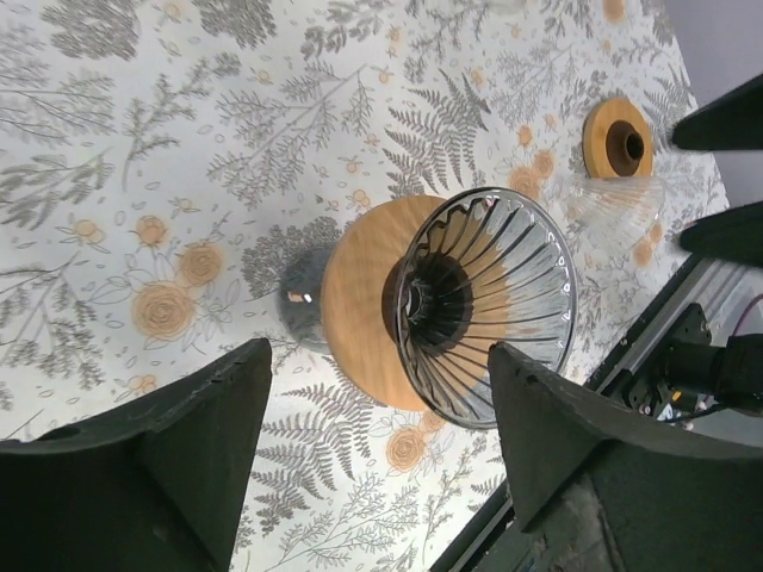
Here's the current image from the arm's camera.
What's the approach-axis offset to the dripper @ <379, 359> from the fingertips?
48 millimeters
